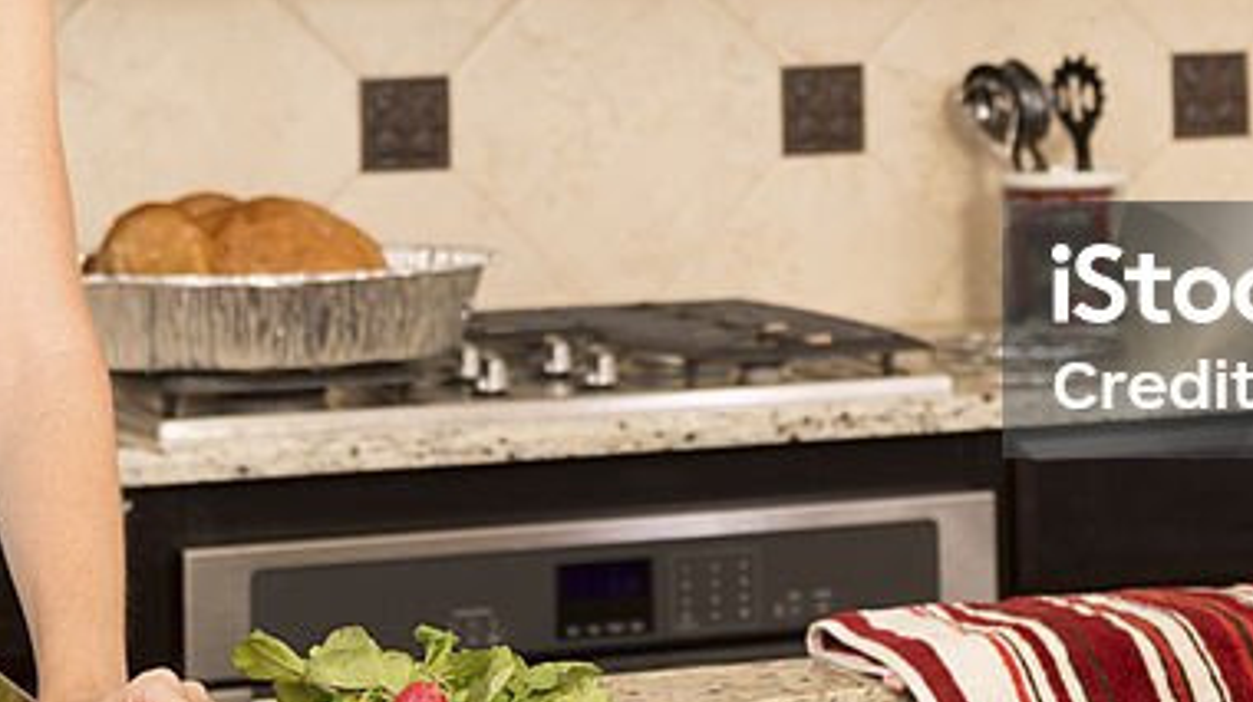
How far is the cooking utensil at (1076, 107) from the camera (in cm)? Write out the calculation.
Endpoints: (1071, 55), (1089, 173)
Real span ≈ 13.7 cm
Span in pixels = sqrt((1089 - 1071)^2 + (173 - 55)^2) = 119 px
Focal length ≈ 3450 px
Depth = focal length * real span / span in pixels = 3450 * 13.7 / 119 = 397.2 cm
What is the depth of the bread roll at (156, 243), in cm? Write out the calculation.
Endpoints: (90, 258), (210, 258)
Real span ≈ 11.2 cm
Span in pixels = 210 - 90 = 120 px
Depth = focal length * real span / span in pixels = 3450 * 11.2 / 120 = 322.0 cm
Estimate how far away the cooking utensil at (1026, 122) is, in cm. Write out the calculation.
Endpoints: (1023, 60), (1037, 172)
Real span ≈ 12.7 cm
Span in pixels = sqrt((1037 - 1023)^2 + (172 - 60)^2) = 113 px
Depth = focal length * real span / span in pixels = 3450 * 12.7 / 113 = 387.7 cm
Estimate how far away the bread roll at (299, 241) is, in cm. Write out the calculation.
Endpoints: (210, 247), (383, 248)
Real span ≈ 16.1 cm
Span in pixels = sqrt((383 - 210)^2 + (248 - 247)^2) = 173 px
Depth = focal length * real span / span in pixels = 3450 * 16.1 / 173 = 321.1 cm
